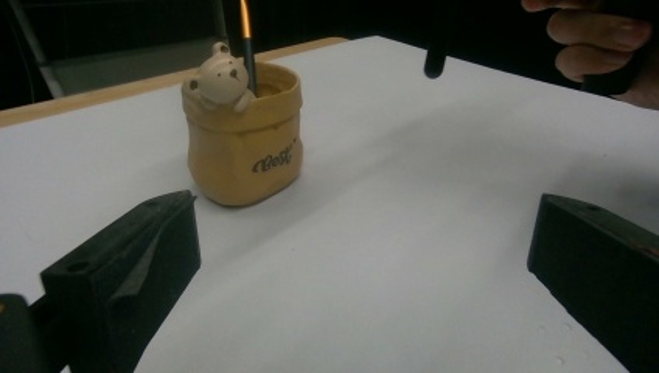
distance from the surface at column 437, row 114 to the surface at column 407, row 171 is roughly 12.6 cm
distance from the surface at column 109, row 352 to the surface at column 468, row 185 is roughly 26.7 cm
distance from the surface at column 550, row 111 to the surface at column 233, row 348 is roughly 42.4 cm
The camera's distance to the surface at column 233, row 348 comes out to 16.1 cm.
